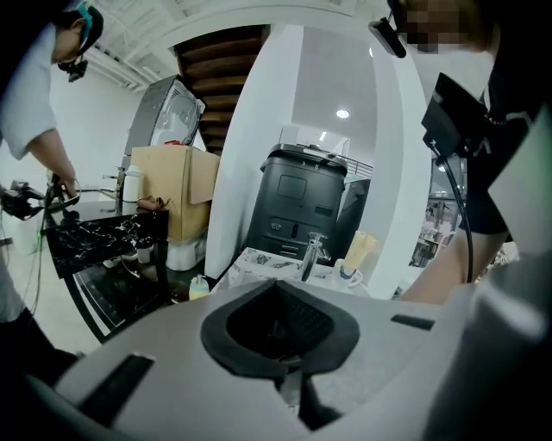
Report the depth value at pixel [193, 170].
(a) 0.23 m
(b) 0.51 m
(b) 0.51 m
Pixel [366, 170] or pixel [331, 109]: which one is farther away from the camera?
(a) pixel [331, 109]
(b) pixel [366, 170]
(b) pixel [366, 170]
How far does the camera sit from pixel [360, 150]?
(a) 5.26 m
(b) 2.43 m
(a) 5.26 m
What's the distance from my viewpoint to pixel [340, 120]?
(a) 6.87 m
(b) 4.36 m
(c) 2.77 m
(b) 4.36 m
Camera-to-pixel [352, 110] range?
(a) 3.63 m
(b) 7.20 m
(a) 3.63 m
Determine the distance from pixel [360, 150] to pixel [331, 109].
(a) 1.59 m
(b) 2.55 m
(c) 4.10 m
(b) 2.55 m
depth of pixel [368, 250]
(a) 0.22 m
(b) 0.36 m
(b) 0.36 m
